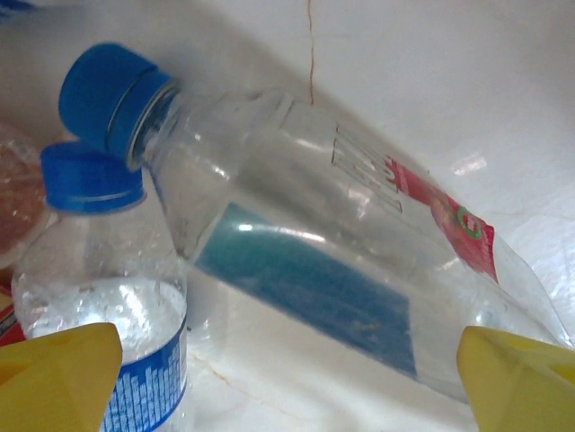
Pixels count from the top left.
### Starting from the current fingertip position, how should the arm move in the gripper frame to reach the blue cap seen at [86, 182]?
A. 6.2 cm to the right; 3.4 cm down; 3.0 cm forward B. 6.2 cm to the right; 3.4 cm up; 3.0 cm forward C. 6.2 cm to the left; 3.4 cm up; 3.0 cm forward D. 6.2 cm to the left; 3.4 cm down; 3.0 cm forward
C

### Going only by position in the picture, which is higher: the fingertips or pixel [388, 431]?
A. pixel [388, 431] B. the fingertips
B

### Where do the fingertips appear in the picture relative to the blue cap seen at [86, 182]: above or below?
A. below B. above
A

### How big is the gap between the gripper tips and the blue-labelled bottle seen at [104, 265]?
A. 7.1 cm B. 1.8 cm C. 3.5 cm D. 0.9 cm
A

